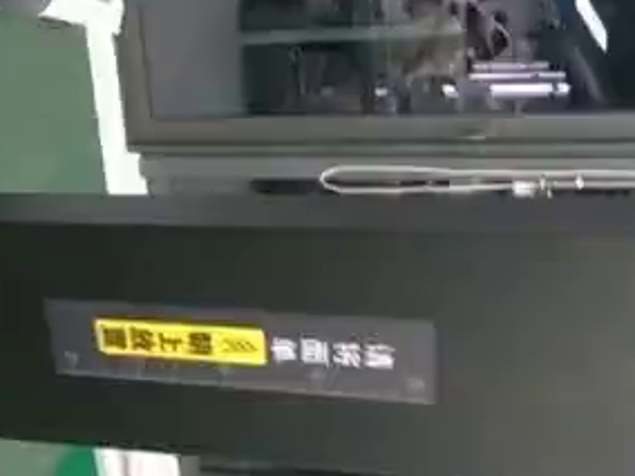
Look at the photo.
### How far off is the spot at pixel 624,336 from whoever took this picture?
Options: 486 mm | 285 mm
486 mm

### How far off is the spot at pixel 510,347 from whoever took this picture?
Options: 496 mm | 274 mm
496 mm

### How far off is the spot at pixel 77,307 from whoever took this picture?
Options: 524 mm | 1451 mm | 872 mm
524 mm

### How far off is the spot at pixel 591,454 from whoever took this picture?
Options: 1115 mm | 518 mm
518 mm

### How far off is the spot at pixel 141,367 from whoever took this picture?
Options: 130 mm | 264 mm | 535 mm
535 mm

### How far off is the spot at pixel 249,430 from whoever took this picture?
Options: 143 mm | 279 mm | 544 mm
544 mm

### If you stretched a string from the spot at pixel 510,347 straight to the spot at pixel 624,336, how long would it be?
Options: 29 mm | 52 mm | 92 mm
52 mm

